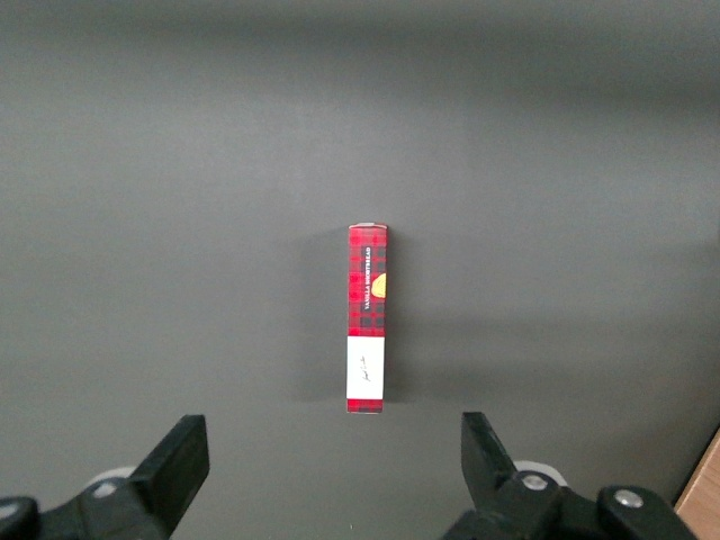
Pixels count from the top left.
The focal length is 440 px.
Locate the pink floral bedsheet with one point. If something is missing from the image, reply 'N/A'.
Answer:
N/A
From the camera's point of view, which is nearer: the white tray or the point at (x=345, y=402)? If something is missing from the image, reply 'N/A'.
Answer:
N/A
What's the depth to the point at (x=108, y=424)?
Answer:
Approximately 61 cm.
